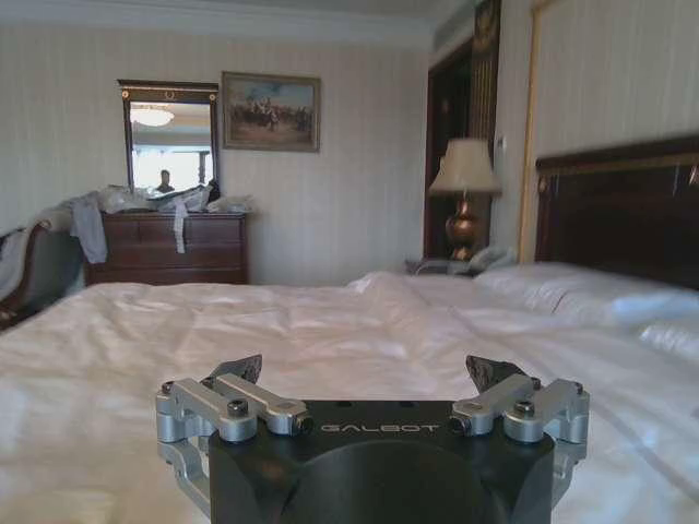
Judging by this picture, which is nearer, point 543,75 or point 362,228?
point 543,75

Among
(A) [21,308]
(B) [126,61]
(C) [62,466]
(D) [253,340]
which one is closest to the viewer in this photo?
(C) [62,466]

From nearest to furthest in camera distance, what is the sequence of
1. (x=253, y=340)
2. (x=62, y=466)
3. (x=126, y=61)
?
(x=62, y=466), (x=253, y=340), (x=126, y=61)

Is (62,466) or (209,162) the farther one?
(209,162)

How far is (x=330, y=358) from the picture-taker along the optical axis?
0.967m

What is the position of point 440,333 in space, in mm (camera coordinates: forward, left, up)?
(1004, -227, -160)

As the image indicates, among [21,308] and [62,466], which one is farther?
[21,308]

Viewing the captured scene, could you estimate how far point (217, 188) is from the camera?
351.2cm

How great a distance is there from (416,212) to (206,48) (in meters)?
2.214

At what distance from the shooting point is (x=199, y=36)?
3.370m

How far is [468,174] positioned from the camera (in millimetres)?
2474

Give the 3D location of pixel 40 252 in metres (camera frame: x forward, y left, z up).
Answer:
(2.790, 1.990, 0.083)

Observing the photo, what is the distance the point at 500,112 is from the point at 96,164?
9.914 feet

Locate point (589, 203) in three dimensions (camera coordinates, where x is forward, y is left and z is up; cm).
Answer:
(181.7, -105.0, 26.4)

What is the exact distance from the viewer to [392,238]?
389.8 cm

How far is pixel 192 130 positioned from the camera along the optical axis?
11.302 ft

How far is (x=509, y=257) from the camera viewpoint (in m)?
2.337

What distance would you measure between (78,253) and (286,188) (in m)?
1.709

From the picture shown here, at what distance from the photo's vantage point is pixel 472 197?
261.6 centimetres

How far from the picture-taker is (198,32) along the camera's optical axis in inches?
132.47

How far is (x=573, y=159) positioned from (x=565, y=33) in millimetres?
650

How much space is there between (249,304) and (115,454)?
0.892m

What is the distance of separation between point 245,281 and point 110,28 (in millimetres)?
2198
